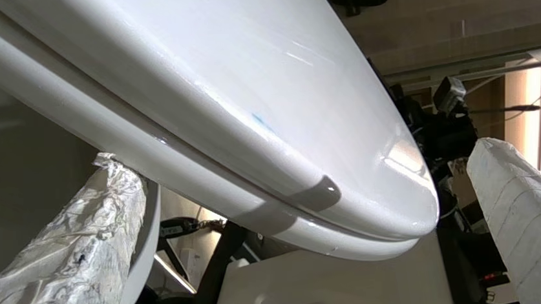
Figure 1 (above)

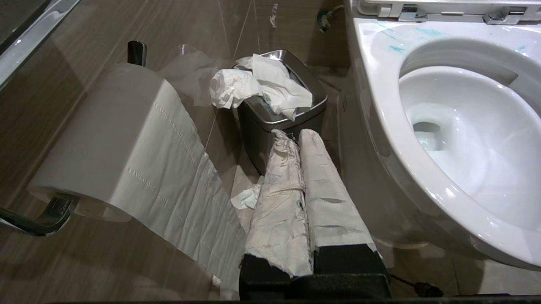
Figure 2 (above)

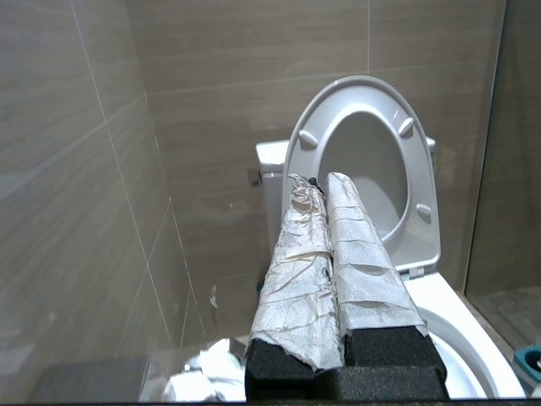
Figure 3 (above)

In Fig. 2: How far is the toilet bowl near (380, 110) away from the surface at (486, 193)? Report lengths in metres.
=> Around 0.27 m.
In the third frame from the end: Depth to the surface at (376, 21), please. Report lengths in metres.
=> Somewhere near 1.63 m.
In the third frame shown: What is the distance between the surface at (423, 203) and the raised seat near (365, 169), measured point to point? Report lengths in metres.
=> Looks like 0.16 m.
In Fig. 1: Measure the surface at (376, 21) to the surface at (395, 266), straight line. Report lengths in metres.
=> approx 1.43 m
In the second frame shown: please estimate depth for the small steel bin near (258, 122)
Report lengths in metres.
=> Depth: 0.61 m.
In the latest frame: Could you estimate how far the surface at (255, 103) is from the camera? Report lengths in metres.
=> Around 1.03 m.
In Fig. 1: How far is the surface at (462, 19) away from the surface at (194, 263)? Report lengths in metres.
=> Roughly 1.35 m in a straight line.
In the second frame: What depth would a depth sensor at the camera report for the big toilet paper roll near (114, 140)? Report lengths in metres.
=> It's 0.18 m away.
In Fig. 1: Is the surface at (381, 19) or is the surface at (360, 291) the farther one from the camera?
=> The surface at (381, 19) is deeper.
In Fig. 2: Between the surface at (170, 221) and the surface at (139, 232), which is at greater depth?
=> Probably the surface at (139, 232).
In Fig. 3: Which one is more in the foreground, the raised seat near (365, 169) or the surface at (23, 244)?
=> The surface at (23, 244) is the nearer one.
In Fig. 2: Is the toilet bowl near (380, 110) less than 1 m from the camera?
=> Yes
